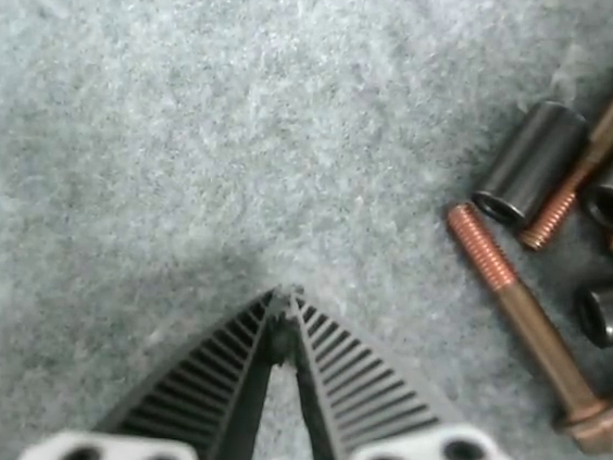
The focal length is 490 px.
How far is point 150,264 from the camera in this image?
0.160 metres

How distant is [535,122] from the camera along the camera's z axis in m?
0.148

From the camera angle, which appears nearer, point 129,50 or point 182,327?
point 182,327

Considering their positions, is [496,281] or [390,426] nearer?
[390,426]

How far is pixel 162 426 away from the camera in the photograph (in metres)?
0.084

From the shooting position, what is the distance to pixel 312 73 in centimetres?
16.9

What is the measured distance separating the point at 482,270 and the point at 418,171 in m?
0.036

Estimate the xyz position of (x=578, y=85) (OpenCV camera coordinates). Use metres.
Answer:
(0.087, -0.046, 0.159)

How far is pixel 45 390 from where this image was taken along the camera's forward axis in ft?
0.507

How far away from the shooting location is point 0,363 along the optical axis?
6.21 inches

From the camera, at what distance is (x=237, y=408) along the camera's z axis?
93 millimetres

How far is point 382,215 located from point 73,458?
108 millimetres

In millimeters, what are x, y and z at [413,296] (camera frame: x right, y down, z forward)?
(33, 20, 149)

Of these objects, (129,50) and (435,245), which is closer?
(435,245)

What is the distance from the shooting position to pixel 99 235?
0.164 metres

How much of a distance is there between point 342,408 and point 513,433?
0.248ft

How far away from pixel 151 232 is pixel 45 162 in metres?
0.049
